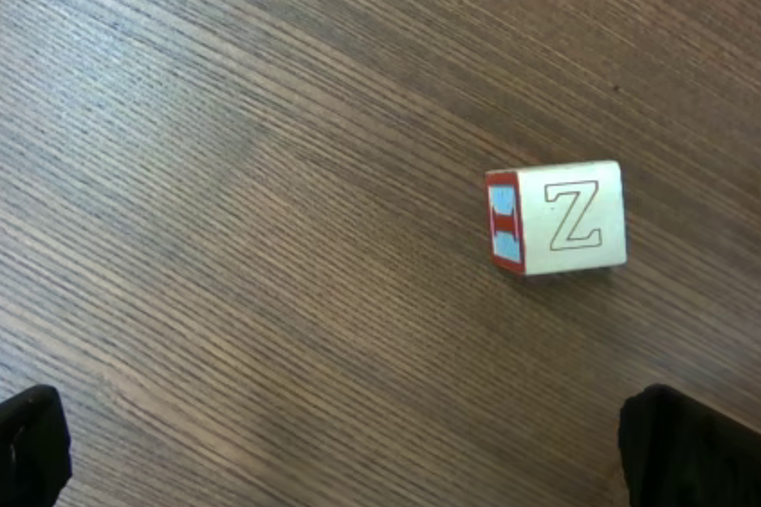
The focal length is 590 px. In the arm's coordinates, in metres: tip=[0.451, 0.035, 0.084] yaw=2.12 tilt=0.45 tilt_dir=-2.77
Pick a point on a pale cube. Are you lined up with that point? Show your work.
Pale cube: at (556, 202)
Spot straight below the gripper: (327, 310)
Error right in the image ~ 0.061 m
Error up in the image ~ 0.035 m
Image right, in the arm's axes = (cos(yaw), sin(yaw)) = (cos(2.12), sin(2.12)) = (-0.522, 0.853)
Image up, in the arm's axes = (-sin(yaw), cos(yaw)) = (-0.853, -0.522)
Move = error right * image right + error up * image up = 0.061 * (-0.522, 0.853) + 0.035 * (-0.853, -0.522) = (-0.062, 0.034) m
New position = tip + move = (0.451, 0.035) + (-0.062, 0.034) = (0.389, 0.069) m
Distance to move = sqrt((-0.062)**2 + 0.034**2) = 0.071 m
Lined up (within 0.02 m)? 0.071 >= 0.02, so no
